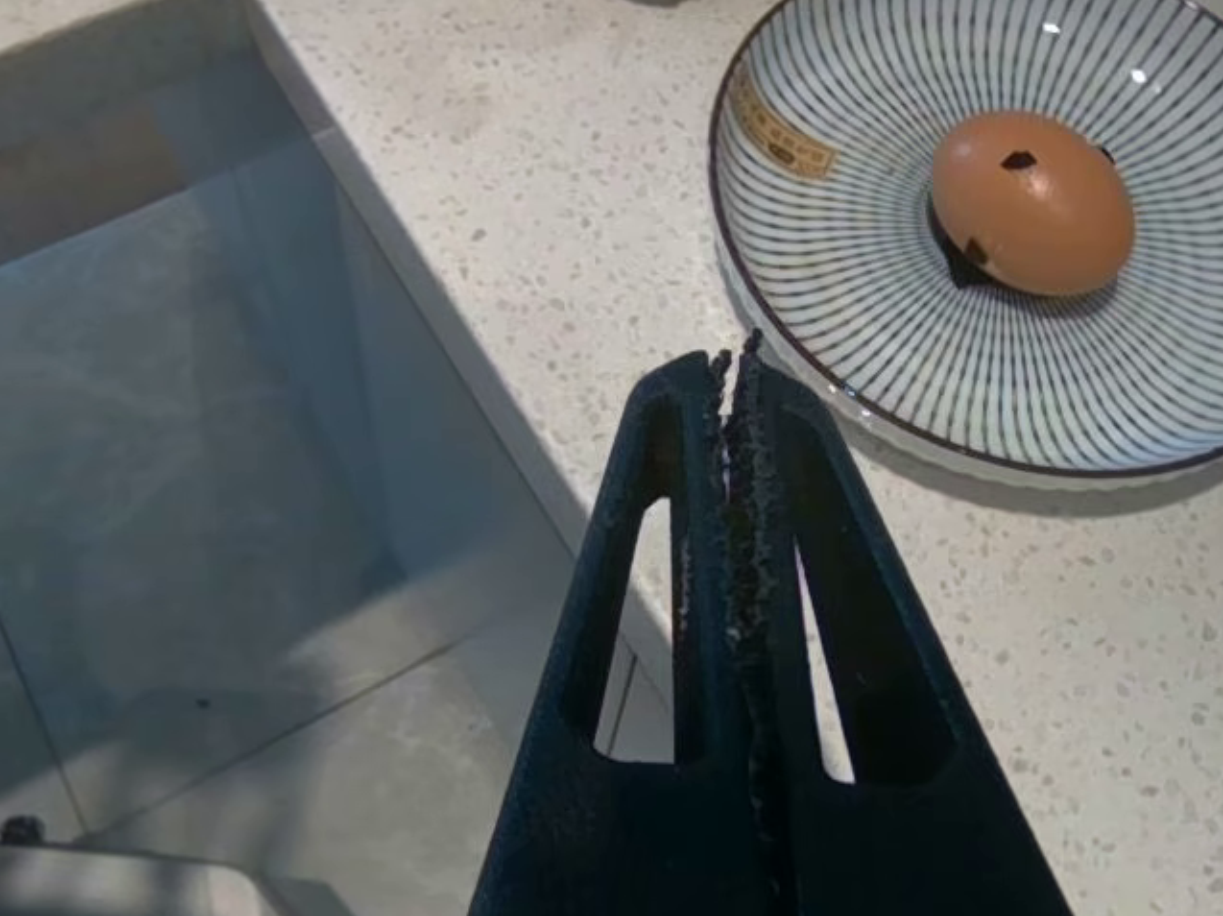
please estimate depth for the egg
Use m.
0.320

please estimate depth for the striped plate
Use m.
0.341

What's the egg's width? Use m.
0.057

